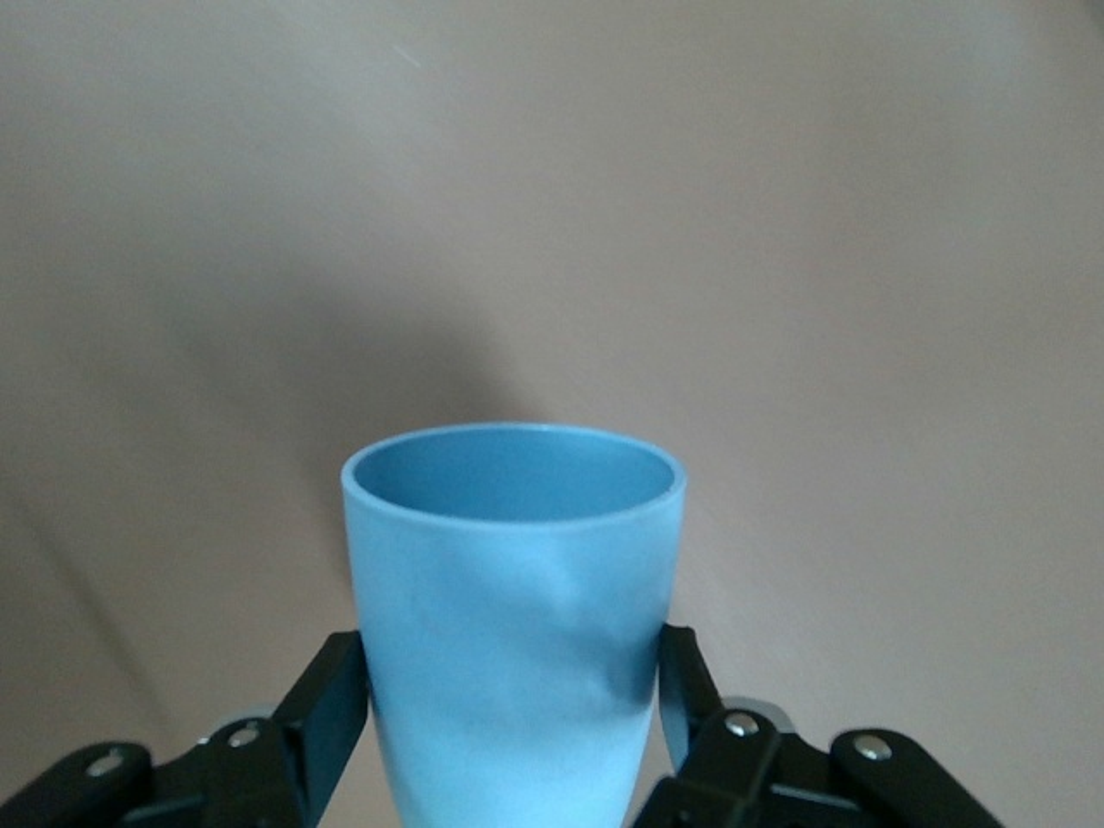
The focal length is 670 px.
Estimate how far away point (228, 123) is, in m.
0.270
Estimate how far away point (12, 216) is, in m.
0.263
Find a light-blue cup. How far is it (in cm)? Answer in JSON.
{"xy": [514, 544], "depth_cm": 11.9}
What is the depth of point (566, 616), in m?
0.126
